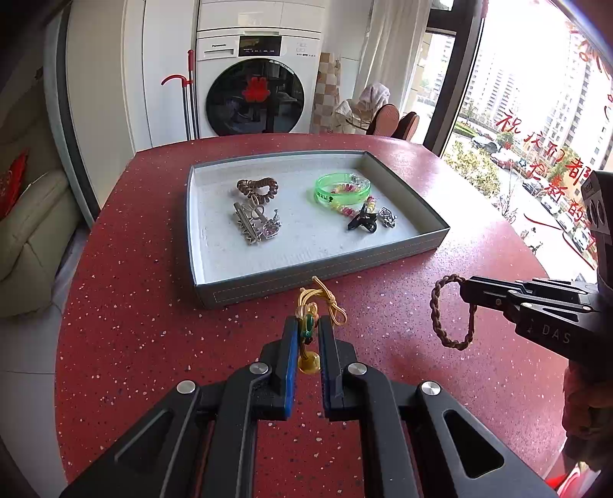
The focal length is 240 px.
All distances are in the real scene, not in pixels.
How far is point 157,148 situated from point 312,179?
367 millimetres

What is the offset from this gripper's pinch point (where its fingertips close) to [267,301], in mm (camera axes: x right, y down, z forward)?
(-36, 0, 76)

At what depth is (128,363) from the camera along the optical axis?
0.146 metres

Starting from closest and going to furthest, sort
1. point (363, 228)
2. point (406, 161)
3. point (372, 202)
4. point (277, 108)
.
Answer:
point (363, 228) < point (372, 202) < point (406, 161) < point (277, 108)

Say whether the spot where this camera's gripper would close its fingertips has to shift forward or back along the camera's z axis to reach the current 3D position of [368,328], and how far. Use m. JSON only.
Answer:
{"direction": "forward", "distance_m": 0.070}

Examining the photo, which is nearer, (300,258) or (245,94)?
(300,258)

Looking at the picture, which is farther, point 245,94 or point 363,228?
point 245,94

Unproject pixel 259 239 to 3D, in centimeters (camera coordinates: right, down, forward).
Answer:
(-5.3, -2.4, 24.7)

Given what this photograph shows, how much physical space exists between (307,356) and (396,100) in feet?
4.154

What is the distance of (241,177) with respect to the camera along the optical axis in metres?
0.326

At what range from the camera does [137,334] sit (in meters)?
0.165

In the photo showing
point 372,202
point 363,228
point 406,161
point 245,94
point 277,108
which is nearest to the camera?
point 363,228

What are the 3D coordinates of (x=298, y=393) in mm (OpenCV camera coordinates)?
(-8, 98, 157)

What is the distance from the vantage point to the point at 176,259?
0.224 m

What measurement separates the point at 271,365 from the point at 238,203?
0.223 metres

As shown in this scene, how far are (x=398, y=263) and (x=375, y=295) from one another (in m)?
0.059

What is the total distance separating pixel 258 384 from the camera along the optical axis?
7.1 cm

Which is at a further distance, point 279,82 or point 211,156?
point 279,82

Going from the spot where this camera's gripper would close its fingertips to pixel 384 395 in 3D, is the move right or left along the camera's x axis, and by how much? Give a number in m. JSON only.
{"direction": "right", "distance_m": 0.023}

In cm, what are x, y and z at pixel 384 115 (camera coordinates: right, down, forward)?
(30.4, -58.9, 78.7)

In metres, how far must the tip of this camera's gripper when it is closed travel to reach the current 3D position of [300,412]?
0.077

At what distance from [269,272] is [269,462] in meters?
0.146

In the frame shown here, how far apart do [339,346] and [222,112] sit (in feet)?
4.015

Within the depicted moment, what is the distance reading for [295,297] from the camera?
21.3 cm

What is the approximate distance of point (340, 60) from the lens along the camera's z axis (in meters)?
0.966

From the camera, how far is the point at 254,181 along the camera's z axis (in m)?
0.307

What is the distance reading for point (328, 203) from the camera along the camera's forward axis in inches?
11.66
